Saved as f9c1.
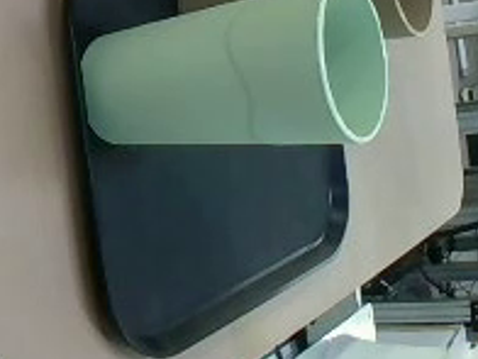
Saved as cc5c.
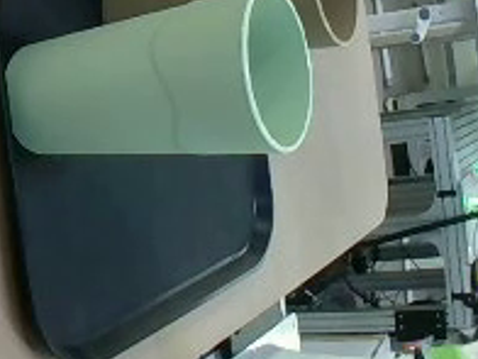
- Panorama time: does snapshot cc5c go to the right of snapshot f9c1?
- Yes
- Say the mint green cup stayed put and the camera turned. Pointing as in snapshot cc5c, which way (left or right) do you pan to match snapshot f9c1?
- Left
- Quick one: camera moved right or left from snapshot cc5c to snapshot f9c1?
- Left
